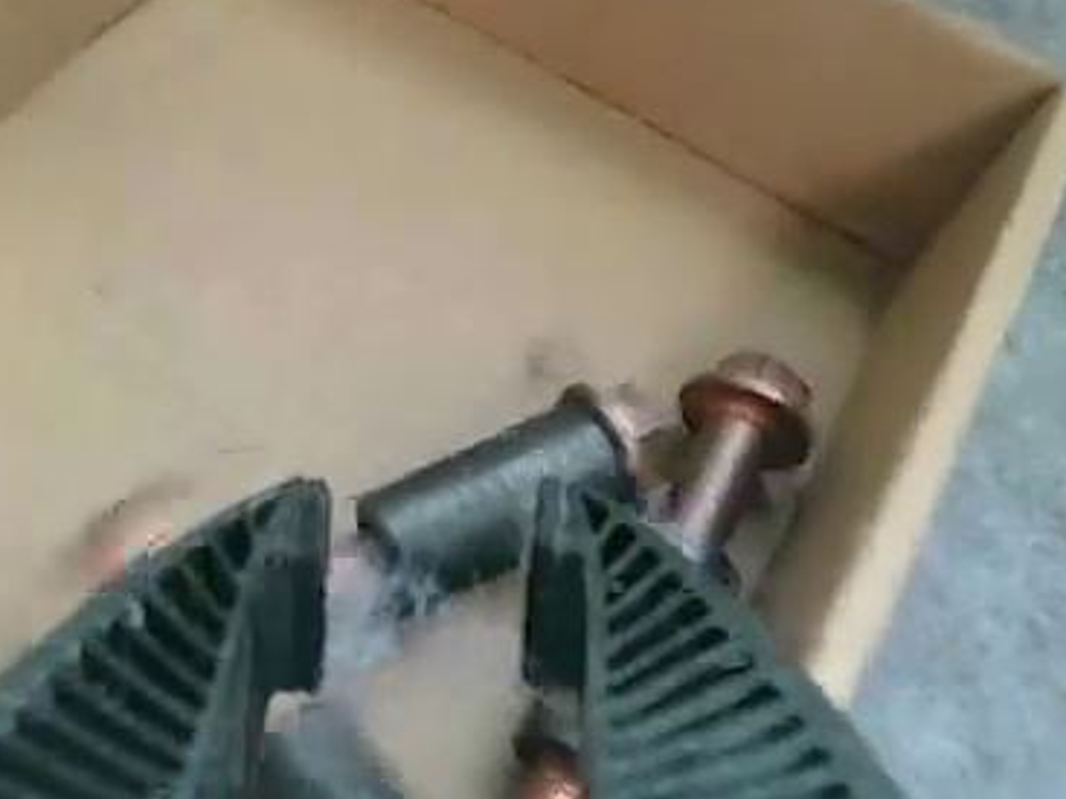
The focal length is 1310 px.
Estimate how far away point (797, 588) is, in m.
0.158
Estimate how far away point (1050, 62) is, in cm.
26.5
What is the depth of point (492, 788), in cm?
16.7
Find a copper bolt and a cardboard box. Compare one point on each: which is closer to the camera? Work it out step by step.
Copper bolt: at (742, 411), depth ≈ 18.5 cm
Cardboard box: at (277, 91), depth ≈ 22.7 cm
Compare the depths: 18.5 < 22.7
Answer: copper bolt
